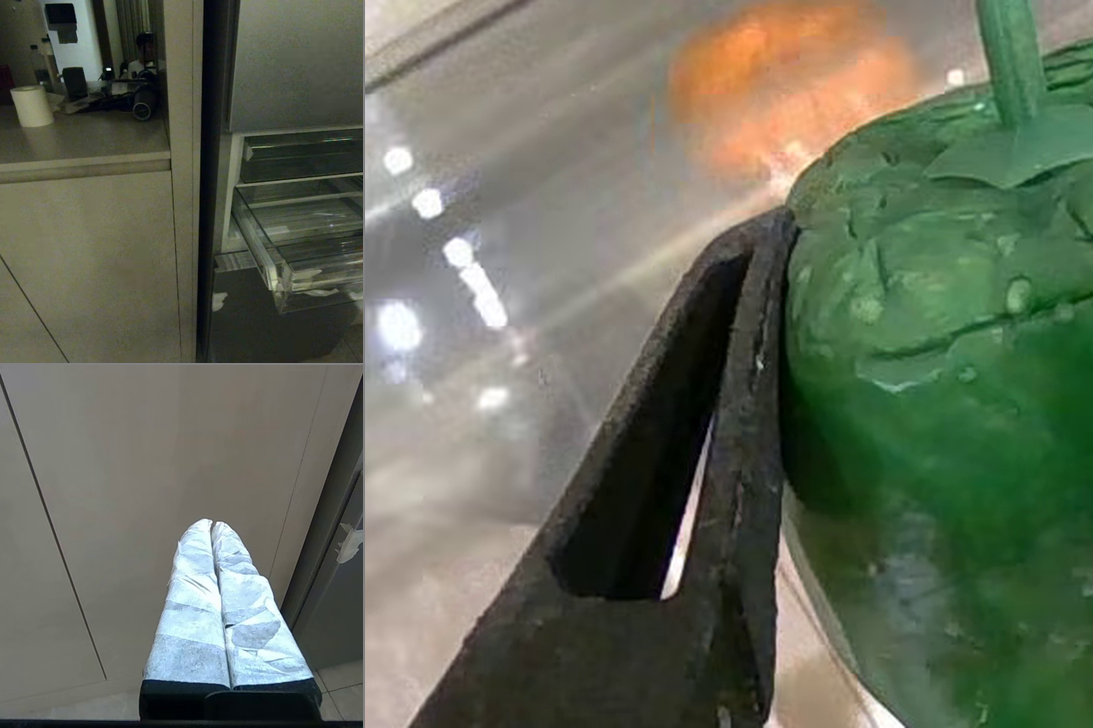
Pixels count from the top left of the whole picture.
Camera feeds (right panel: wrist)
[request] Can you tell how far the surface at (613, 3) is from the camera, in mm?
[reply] Roughly 572 mm.
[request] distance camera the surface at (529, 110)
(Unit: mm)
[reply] Estimated at 568 mm.
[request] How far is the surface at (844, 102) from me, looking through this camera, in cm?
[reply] Roughly 40.3 cm.
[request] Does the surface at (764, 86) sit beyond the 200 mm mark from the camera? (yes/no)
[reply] yes
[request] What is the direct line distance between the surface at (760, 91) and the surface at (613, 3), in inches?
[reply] About 7.3 in apart.
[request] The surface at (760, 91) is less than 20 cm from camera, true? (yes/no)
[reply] no
